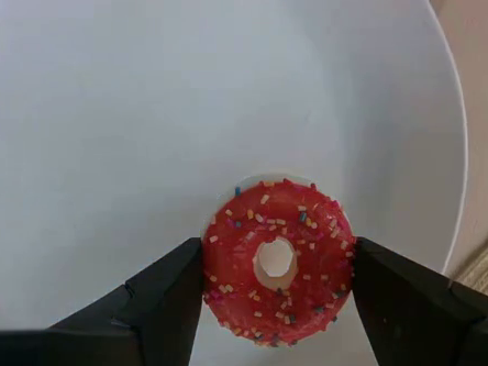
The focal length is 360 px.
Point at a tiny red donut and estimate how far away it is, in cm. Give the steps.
Location: (275, 313)
Edges: (279, 181), (279, 344)
Size in pixels = 344 - 181 = 163 px
Physical size ≈ 4.6 cm
Depth = focal length · physical size / size in pixels = 360 · 4.6 / 163 = 10.2 cm
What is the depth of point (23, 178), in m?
0.128
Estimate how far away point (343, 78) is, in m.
0.130
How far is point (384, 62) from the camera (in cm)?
12.3
